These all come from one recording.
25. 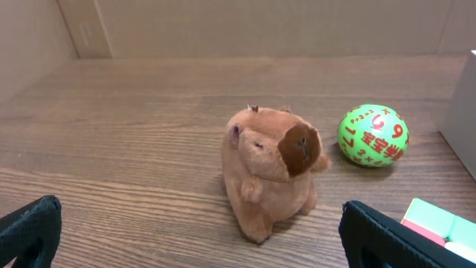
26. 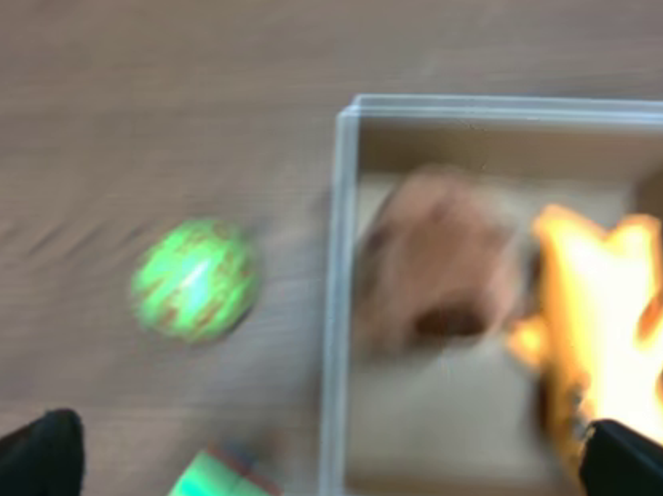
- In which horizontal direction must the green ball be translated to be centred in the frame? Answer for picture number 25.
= left
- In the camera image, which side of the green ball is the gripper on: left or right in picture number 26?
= right
